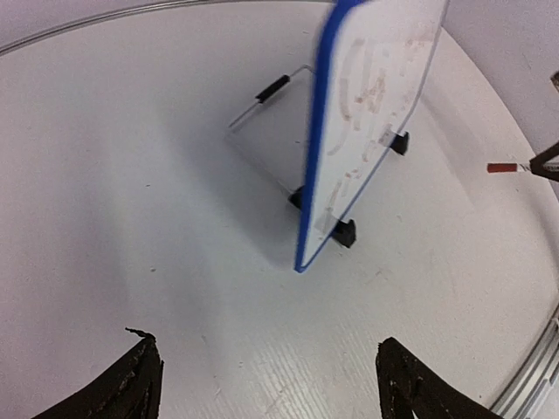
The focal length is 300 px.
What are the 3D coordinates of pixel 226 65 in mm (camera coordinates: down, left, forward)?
(-175, 58, 347)

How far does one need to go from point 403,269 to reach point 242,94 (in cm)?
26.8

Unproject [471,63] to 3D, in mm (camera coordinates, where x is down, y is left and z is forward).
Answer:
(-340, -481, 552)

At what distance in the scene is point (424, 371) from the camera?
2.64 inches

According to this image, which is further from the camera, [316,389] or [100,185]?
[100,185]

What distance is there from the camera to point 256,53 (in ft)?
1.21

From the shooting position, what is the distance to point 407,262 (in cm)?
29.8

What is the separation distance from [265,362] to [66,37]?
49.1 centimetres

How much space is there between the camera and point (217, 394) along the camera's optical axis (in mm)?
210

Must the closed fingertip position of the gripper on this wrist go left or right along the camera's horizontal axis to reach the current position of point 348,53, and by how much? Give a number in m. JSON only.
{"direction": "right", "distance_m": 0.028}

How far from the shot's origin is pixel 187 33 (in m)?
0.36

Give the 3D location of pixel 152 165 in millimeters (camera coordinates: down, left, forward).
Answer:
(-38, 117, 275)

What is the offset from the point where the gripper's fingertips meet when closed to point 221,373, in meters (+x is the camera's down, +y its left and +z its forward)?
(0.089, 0.043, 0.125)

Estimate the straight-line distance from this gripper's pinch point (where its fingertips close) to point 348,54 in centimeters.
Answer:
11.1

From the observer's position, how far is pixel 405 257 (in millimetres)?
301

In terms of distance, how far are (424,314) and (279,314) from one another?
0.537 feet

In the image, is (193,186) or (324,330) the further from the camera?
(193,186)

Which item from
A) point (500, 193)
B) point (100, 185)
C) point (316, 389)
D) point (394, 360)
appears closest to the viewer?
point (394, 360)

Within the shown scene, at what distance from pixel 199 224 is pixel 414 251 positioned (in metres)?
0.23

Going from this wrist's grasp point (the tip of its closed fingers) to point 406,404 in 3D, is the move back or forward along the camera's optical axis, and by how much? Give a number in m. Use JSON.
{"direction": "back", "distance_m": 0.020}

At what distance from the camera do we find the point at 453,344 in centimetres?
27.3

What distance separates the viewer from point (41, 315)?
0.643 feet

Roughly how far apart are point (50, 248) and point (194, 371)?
17.1 centimetres

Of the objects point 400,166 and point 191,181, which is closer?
point 191,181

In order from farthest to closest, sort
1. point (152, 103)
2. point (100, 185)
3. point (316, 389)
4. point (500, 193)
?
point (500, 193)
point (152, 103)
point (100, 185)
point (316, 389)

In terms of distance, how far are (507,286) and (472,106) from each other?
344 millimetres

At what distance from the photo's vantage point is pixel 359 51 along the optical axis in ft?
0.35
